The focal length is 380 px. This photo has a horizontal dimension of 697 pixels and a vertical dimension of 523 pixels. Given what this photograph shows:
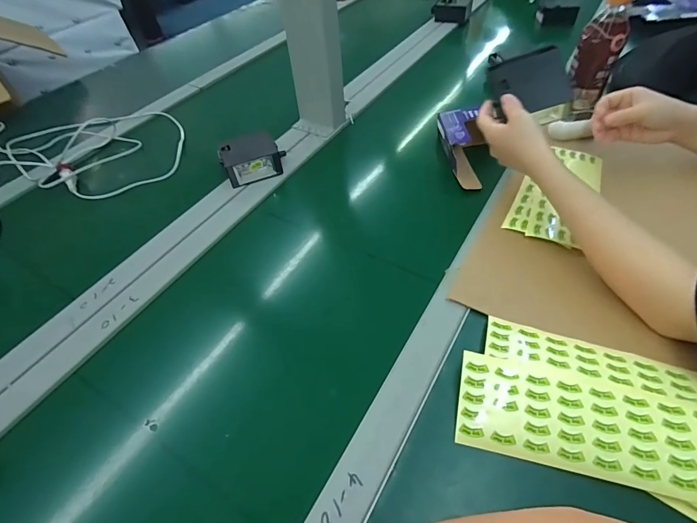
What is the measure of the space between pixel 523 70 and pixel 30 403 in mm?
698

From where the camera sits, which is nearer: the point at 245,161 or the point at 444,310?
the point at 444,310

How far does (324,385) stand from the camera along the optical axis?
4.185 feet

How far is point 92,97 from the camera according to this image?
1121mm

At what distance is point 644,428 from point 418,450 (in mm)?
188

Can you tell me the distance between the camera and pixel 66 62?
4.947ft

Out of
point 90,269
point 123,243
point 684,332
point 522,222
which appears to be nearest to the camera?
point 684,332

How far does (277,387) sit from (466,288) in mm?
953

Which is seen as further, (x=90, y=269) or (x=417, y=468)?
(x=90, y=269)

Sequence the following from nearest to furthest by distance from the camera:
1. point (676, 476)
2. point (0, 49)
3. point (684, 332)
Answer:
point (676, 476), point (684, 332), point (0, 49)

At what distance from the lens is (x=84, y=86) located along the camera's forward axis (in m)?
1.099

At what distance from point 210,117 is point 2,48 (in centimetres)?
100.0

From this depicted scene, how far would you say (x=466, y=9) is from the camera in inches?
40.92

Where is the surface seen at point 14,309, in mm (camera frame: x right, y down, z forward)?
(-549, 79, 632)

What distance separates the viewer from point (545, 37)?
1028mm

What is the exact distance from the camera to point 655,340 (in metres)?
0.397

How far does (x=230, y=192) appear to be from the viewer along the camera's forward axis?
612 millimetres

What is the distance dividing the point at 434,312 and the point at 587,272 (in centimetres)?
19.0

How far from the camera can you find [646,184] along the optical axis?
599 millimetres

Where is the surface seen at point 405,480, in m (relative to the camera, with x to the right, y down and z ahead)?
(0.049, 0.187, 0.329)

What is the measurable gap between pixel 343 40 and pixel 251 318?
1979mm

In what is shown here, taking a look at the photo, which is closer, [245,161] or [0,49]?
[245,161]

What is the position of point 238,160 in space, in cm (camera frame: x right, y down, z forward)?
(-17.2, -15.8, 60.1)
